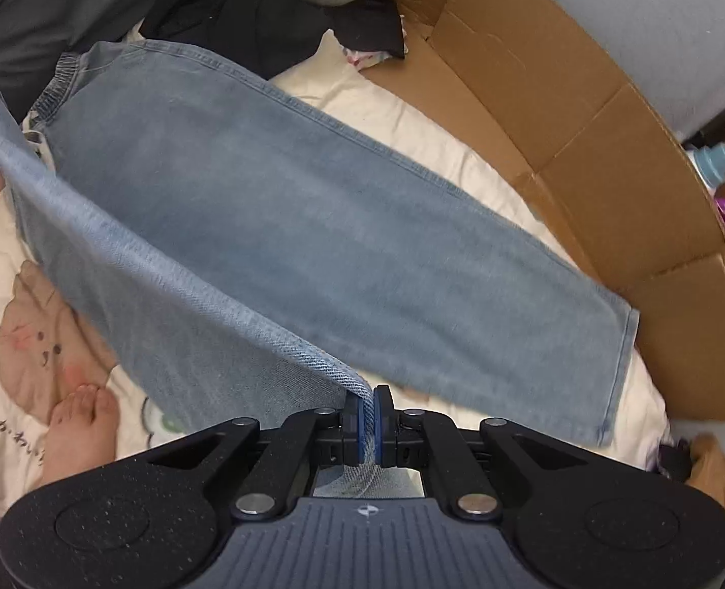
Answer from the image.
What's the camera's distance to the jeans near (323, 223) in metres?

0.399 metres

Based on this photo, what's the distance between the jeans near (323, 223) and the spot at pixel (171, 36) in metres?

0.365 metres

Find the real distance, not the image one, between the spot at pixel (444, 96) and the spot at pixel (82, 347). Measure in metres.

0.586 metres

